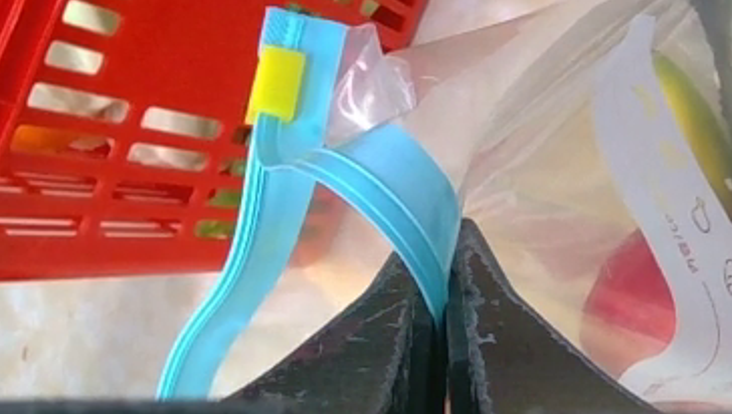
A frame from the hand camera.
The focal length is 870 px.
(1) Depth reading at the spot at (45, 348)? Answer in cm. Number only.
Solution: 62.2
(2) I need to know: is the spot at (346, 15) over 30 cm from the camera?
Solution: yep
(3) I need the actual distance from the spot at (469, 294) to the spot at (552, 368), not the on-screen one. Answer in cm. Number only.
Solution: 2.4
(4) How far away from the viewer does the spot at (369, 356) sit? Answer in cm. Number only.
Solution: 9.0
(5) Tell me how far into the scene the spot at (49, 33) sits, measured from the camera. Answer in cm. Number only.
Solution: 28.6
(6) Estimate the distance from the camera to the spot at (469, 294). Answer in cm. Number only.
Solution: 10.9
(7) Work out how far the spot at (369, 356) is from the spot at (109, 169). Answer in cm. Number only.
Solution: 27.3
